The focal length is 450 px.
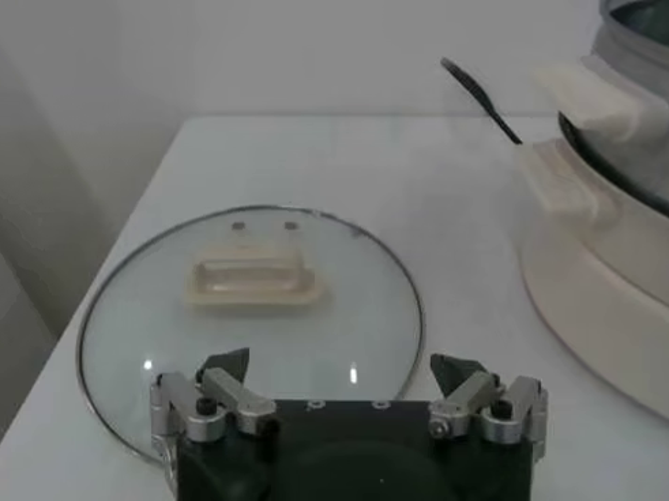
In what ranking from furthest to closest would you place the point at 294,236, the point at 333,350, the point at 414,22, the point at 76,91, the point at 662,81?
the point at 76,91, the point at 414,22, the point at 294,236, the point at 333,350, the point at 662,81

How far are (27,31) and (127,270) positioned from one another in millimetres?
404

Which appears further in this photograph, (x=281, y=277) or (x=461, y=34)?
(x=461, y=34)

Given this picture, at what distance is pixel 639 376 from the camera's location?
11.93 inches

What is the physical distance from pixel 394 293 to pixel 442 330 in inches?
2.01

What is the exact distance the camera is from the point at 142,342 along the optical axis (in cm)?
34.4

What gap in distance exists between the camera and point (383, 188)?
514mm

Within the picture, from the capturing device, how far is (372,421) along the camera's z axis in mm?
153

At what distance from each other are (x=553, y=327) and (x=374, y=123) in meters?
0.38

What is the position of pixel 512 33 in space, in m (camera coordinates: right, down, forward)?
(0.230, -0.280, 0.584)

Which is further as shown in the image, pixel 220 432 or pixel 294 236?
pixel 294 236

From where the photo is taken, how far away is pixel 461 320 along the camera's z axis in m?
0.38

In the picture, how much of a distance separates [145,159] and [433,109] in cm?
44.4

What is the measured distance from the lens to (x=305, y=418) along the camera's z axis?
0.15m

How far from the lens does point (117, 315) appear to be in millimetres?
364

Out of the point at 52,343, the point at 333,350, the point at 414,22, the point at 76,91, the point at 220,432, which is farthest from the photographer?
the point at 52,343

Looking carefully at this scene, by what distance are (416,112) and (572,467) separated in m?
0.49

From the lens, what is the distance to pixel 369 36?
0.58m

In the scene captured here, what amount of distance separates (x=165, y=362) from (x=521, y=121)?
58.2 cm

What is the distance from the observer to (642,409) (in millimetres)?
319

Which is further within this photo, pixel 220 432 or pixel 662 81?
pixel 662 81

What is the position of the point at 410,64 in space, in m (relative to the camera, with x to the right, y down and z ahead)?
(0.102, -0.249, 0.605)

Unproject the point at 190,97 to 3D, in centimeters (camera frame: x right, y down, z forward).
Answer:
(-20.5, -21.7, 62.7)
